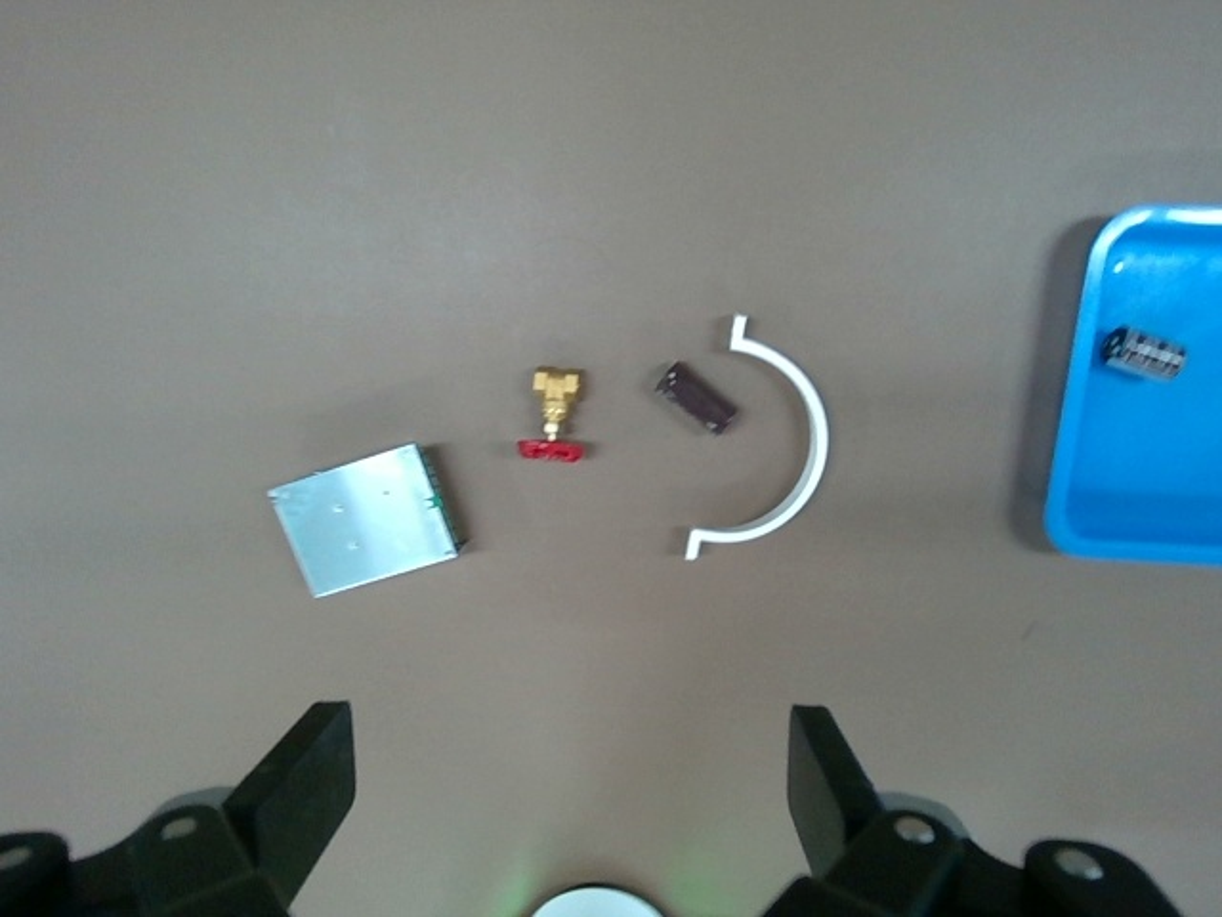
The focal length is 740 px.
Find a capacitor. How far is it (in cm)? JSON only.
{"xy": [695, 398], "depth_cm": 57.5}
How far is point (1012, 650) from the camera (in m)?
0.630
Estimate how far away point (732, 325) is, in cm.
58.6
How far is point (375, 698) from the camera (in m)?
0.676
